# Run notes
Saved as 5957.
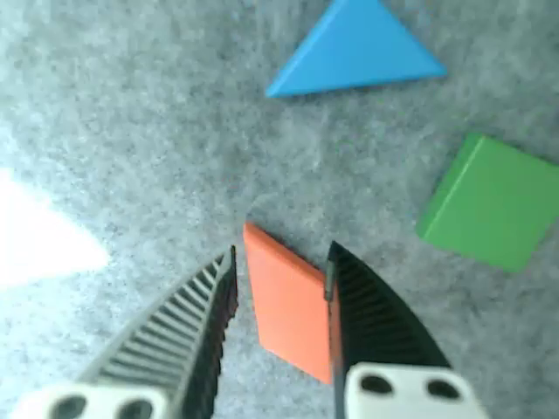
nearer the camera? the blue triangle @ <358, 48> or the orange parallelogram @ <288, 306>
The blue triangle

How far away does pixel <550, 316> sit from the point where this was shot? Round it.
6 inches

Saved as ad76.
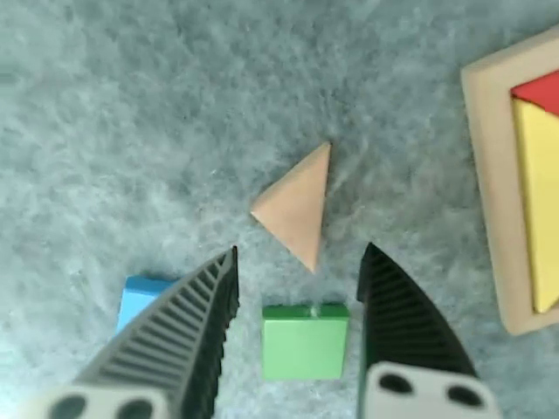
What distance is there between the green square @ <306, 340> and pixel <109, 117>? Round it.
4 inches

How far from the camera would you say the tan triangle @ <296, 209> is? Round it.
5 inches

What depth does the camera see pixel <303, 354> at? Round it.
6 inches

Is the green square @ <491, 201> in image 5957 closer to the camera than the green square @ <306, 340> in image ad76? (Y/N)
Y

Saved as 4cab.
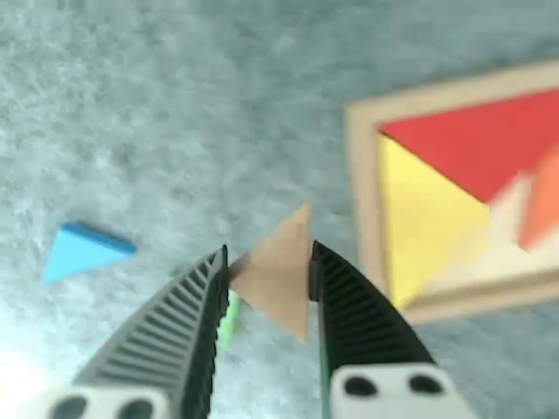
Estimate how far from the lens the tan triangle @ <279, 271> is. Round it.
4 inches

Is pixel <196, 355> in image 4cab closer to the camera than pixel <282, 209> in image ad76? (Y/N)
Y

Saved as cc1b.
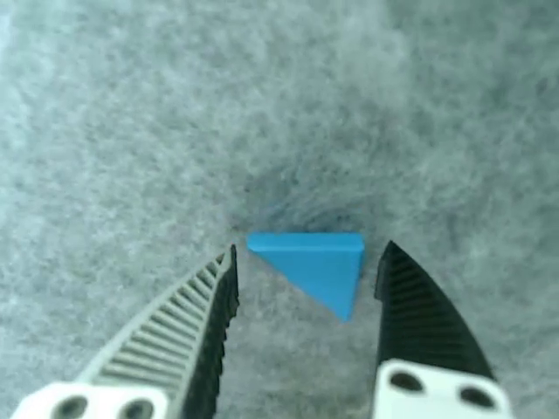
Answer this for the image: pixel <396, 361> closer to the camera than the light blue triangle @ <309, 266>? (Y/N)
Y

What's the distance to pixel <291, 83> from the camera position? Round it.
4 inches

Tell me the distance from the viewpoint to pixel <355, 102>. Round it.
4 inches

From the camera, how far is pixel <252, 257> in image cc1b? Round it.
5 inches

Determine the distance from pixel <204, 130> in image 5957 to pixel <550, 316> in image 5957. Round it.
6 inches

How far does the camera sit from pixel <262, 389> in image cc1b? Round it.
6 inches

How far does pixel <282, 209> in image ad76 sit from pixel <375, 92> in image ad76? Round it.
2 inches

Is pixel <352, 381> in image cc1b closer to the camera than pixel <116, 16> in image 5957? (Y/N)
N

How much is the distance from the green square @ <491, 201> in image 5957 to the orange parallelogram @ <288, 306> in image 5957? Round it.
3 inches

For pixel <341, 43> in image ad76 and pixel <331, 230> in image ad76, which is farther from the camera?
Pixel <331, 230> in image ad76

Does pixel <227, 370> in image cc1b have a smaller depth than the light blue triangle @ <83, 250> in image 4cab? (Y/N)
Y

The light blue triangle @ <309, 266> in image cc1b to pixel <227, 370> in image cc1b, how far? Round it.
3 inches

